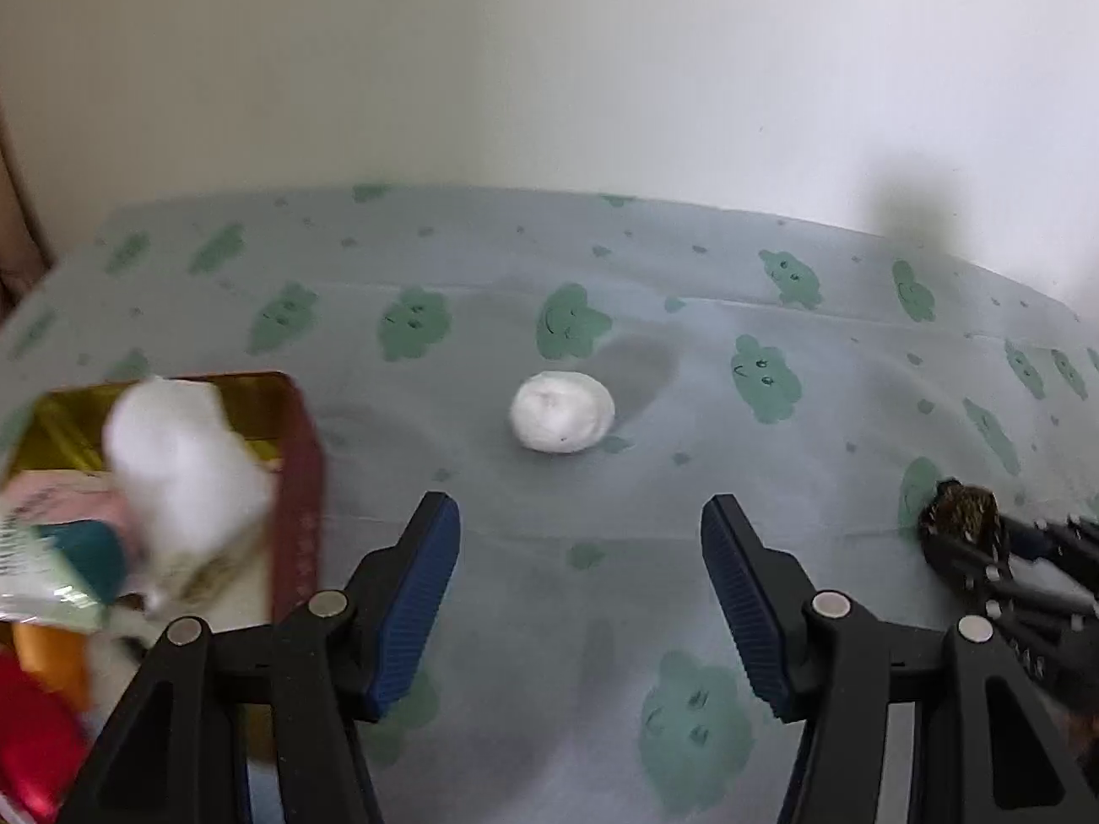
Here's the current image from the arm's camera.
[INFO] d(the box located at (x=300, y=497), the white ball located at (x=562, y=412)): 119mm
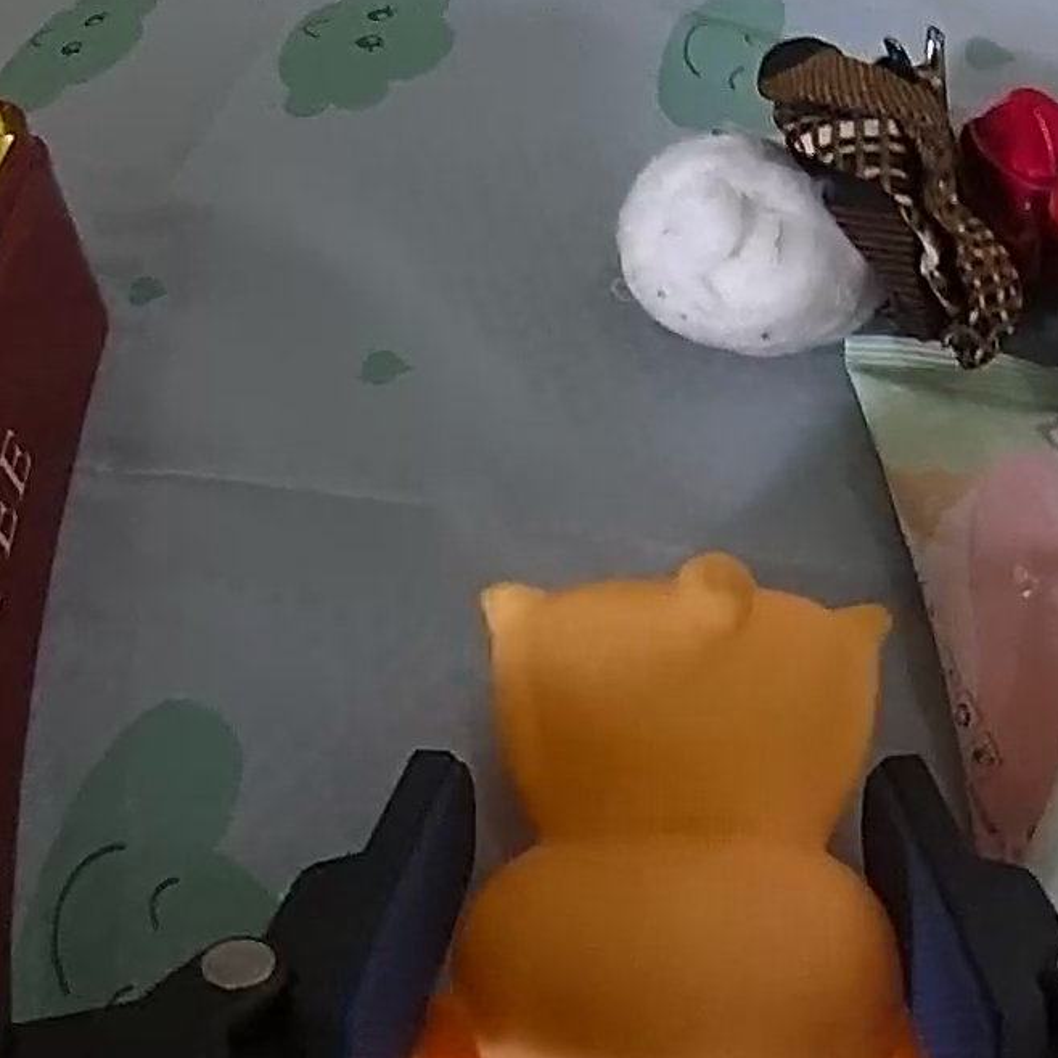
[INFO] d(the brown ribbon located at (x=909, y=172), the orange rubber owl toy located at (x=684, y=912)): 110mm
